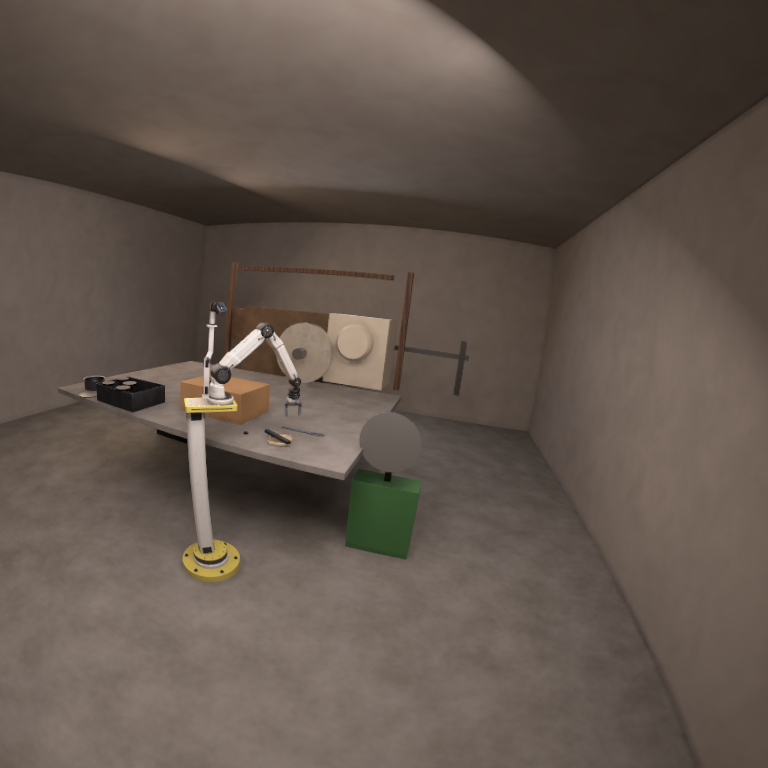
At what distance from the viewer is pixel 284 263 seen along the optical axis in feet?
19.183

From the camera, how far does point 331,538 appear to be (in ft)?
7.568

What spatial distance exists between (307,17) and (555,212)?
3.310m

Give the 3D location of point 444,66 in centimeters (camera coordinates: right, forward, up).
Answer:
(33.3, 140.8, 174.8)

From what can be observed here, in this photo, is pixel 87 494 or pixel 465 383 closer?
pixel 87 494

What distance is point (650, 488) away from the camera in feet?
5.990

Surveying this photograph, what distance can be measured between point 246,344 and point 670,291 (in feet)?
8.772

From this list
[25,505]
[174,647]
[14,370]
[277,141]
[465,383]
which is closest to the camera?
[174,647]

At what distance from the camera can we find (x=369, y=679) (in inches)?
47.98

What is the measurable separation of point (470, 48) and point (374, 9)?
527 millimetres

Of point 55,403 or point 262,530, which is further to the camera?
point 55,403

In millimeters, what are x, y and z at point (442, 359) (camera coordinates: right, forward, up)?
(926, 5618, 388)

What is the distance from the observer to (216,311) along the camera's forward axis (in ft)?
6.335

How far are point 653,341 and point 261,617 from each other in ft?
9.936

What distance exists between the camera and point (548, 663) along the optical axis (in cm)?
129.2

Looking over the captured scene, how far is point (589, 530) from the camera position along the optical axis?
8.441ft

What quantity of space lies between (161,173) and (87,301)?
217.0 cm

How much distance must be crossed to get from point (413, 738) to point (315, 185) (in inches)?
188.21

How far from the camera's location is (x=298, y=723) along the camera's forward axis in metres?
0.934

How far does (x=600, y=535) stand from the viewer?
7.713 ft

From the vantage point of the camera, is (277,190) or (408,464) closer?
(408,464)

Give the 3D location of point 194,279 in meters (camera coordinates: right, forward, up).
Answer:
(-3.676, 6.089, 2.027)

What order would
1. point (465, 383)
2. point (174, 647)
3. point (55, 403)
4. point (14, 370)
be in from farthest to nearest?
point (465, 383), point (55, 403), point (14, 370), point (174, 647)
